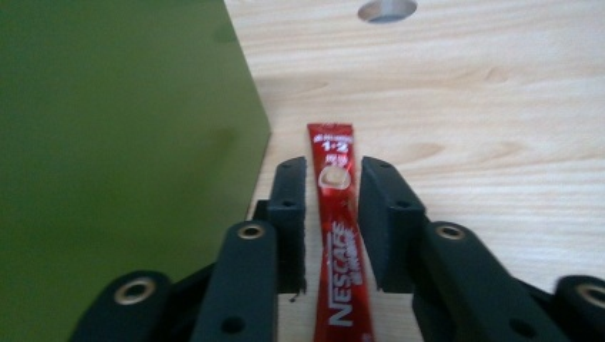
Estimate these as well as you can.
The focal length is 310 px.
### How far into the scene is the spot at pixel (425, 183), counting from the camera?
15.0 centimetres

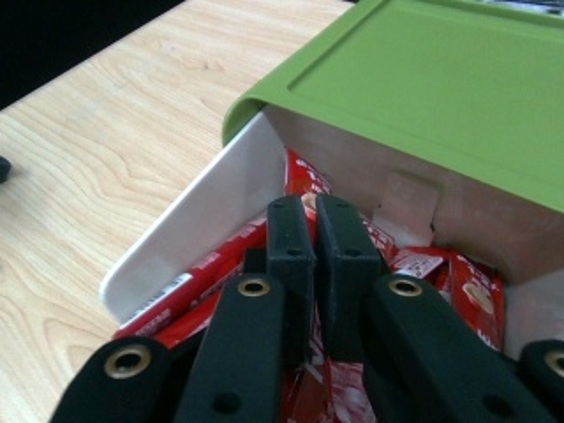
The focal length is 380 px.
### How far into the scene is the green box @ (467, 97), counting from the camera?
15.6 centimetres

